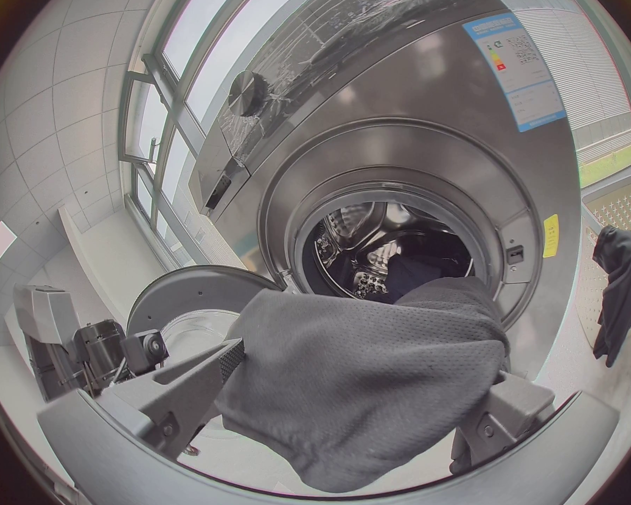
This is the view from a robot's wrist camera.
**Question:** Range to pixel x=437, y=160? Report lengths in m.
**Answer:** Roughly 0.145m.

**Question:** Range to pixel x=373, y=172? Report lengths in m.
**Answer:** Roughly 0.187m.

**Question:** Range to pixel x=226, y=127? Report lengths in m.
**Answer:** Roughly 0.222m.

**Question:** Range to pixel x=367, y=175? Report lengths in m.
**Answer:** Roughly 0.191m.

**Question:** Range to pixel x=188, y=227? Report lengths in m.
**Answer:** Roughly 2.238m.

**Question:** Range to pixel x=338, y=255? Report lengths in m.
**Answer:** Roughly 0.660m.

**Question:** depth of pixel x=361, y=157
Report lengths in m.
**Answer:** Roughly 0.183m.

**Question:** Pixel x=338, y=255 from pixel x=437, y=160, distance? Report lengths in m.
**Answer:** Roughly 0.526m.

